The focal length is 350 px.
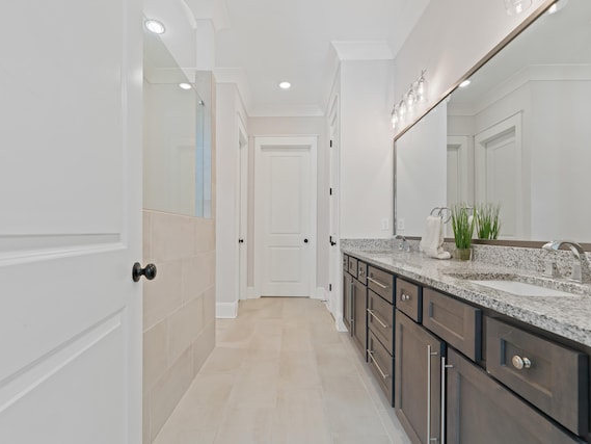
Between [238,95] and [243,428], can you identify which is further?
[238,95]

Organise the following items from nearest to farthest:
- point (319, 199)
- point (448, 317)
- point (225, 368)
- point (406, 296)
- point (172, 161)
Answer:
point (448, 317) → point (406, 296) → point (172, 161) → point (225, 368) → point (319, 199)

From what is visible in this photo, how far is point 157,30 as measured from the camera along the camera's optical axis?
71.1 inches

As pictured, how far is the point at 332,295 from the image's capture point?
4053 millimetres

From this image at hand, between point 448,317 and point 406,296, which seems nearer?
point 448,317

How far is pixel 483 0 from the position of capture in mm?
1931

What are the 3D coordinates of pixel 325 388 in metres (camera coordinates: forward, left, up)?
(2.24, -0.19, -1.07)

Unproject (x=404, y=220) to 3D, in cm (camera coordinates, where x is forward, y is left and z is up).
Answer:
(312, -97, 1)

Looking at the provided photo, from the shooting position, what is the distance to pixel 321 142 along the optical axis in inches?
198

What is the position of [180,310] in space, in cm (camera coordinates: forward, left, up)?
(204, 68, -52)

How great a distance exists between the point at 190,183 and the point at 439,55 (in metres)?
1.97

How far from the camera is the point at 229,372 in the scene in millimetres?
2450

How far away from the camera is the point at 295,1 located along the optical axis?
2772 mm

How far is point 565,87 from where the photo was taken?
135 centimetres

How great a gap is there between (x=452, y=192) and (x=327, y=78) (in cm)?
239

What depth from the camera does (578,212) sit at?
4.22 ft

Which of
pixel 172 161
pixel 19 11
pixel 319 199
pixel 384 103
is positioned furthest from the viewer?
pixel 319 199

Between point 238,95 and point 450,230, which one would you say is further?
point 238,95

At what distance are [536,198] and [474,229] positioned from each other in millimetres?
571

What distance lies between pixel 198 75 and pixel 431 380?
2446 mm

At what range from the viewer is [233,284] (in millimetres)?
3911

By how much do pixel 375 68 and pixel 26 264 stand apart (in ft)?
11.5

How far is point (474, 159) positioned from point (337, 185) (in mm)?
1773
